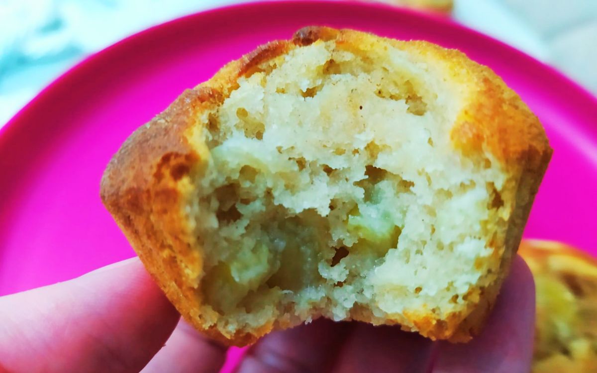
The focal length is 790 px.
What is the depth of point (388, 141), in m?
0.12
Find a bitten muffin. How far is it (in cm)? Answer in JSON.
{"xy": [334, 188], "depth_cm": 12.2}
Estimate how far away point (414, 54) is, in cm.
13.0
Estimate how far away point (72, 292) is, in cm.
13.9
